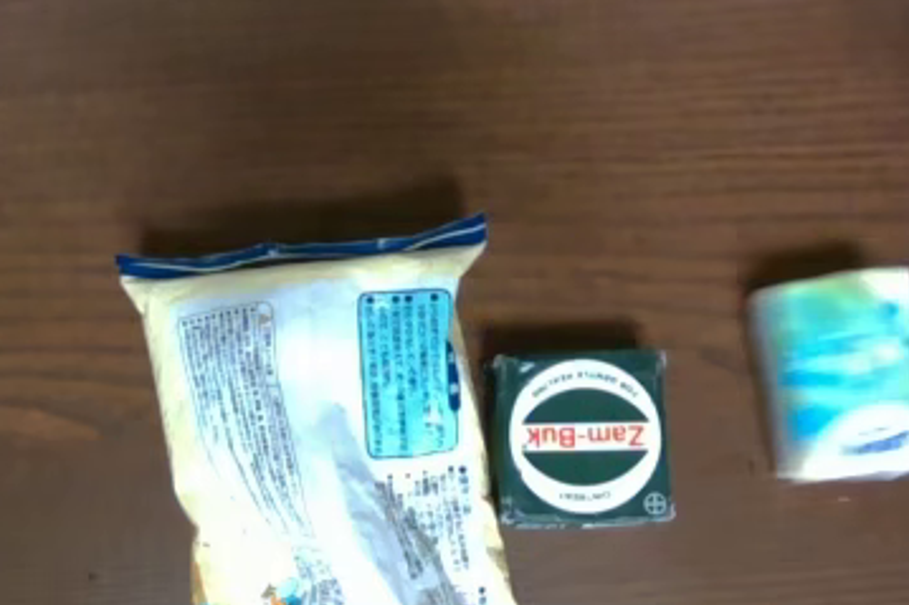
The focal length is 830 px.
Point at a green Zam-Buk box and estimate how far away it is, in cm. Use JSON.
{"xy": [581, 424], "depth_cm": 29.7}
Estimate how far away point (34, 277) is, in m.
0.33
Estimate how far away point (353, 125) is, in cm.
33.7
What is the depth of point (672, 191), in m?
0.33
